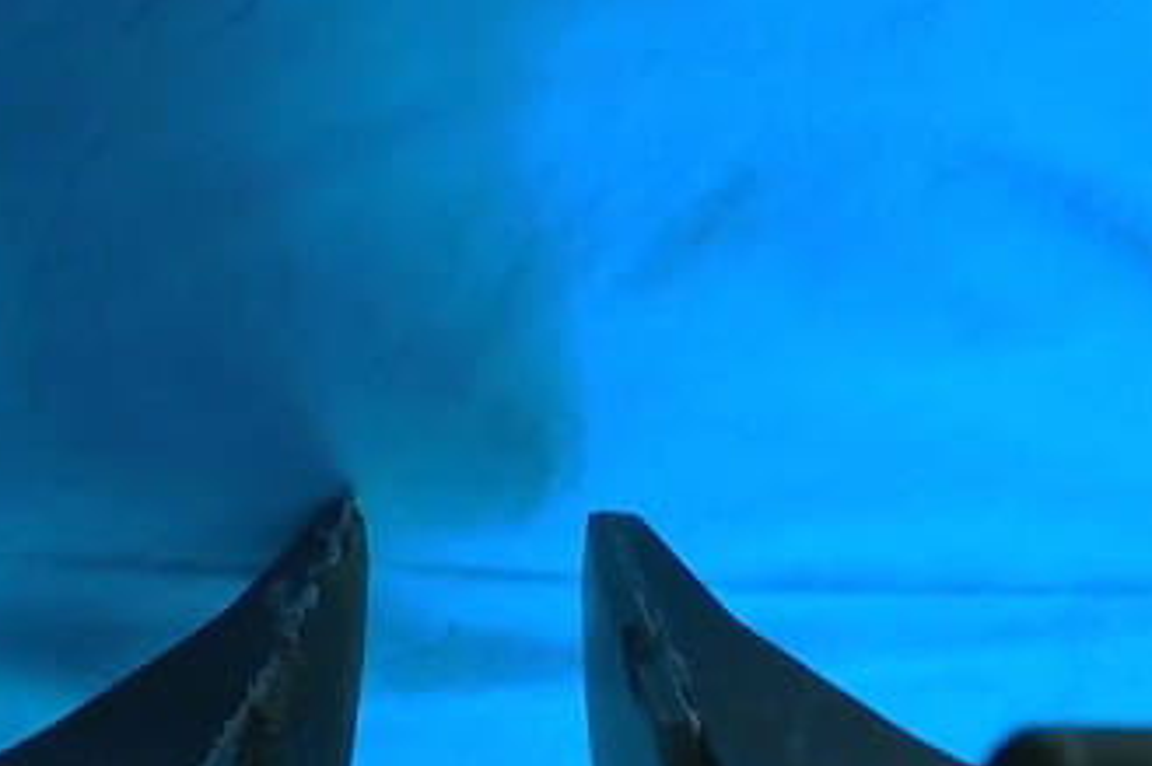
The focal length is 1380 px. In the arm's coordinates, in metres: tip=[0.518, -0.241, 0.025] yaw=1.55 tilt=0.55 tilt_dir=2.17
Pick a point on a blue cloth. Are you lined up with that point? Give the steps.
Blue cloth: pixel (337, 40)
Spot straight below the gripper: (458, 509)
Error right in the image ~ -0.011 m
Error up in the image ~ 0.056 m
Image right, in the arm's axes = (cos(yaw), sin(yaw)) = (cos(1.55), sin(1.55)) = (0.021, 1.000)
Image up, in the arm's axes = (-sin(yaw), cos(yaw)) = (-1.000, 0.021)
Move = error right * image right + error up * image up = -0.011 * (0.021, 1.000) + 0.056 * (-1.000, 0.021) = (-0.056, -0.010) m
Target = tip + move = (0.518, -0.241) + (-0.056, -0.010) = (0.462, -0.251) m
Distance to move = sqrt((-0.056)**2 + (-0.010)**2) = 0.057 m
Lined up (within 0.02 m)? 0.057 >= 0.02, so no
